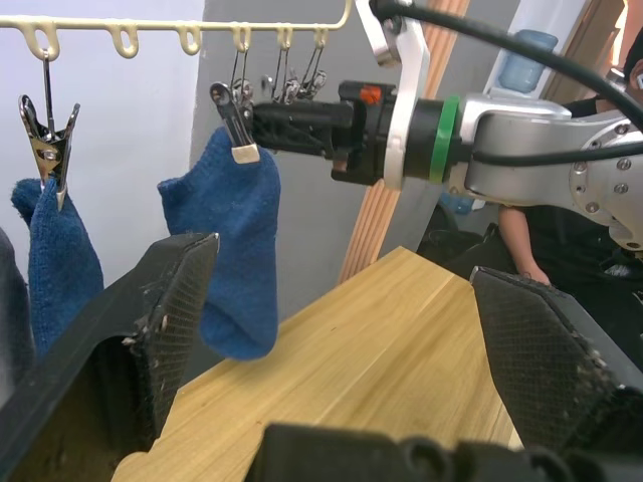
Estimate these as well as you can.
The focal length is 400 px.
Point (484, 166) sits 218 mm from the camera.
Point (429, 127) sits 221 mm from the camera.
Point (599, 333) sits 69 mm from the camera.
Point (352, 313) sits 500 mm from the camera.
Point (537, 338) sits 78 mm from the camera.
